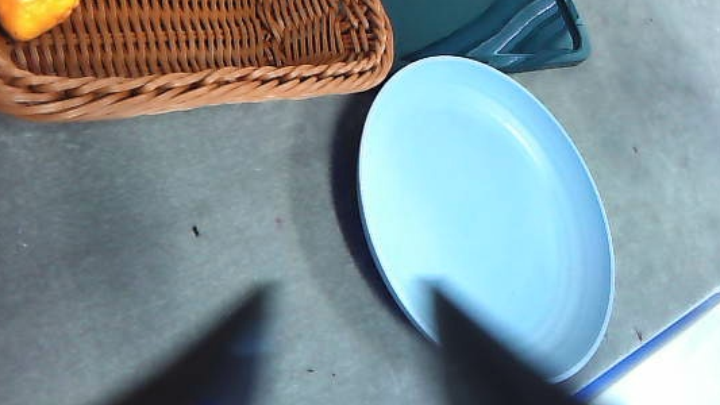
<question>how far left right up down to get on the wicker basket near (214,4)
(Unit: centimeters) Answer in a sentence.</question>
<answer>Centering the claw on the wicker basket near (214,4) means moving it 7.3 centimeters left and 2.8 centimeters up.</answer>
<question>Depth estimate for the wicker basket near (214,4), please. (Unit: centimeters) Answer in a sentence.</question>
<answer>The z-distance from the camera to the wicker basket near (214,4) is 32.7 centimeters.</answer>
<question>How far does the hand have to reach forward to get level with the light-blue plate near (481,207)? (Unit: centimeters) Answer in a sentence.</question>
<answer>Measured along the approach axis, the fingertips are short of the light-blue plate near (481,207) by 25.0 centimeters.</answer>
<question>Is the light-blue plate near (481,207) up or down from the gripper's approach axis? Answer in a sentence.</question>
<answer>In the gripper's own frame, the vertical direction toward the light-blue plate near (481,207) is down.</answer>
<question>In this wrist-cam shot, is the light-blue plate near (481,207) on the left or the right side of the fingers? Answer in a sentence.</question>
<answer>Measured against the claw, the light-blue plate near (481,207) lies right.</answer>
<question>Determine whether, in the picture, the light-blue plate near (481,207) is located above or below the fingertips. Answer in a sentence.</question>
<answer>In the picture, the light-blue plate near (481,207) is above the fingertips.</answer>
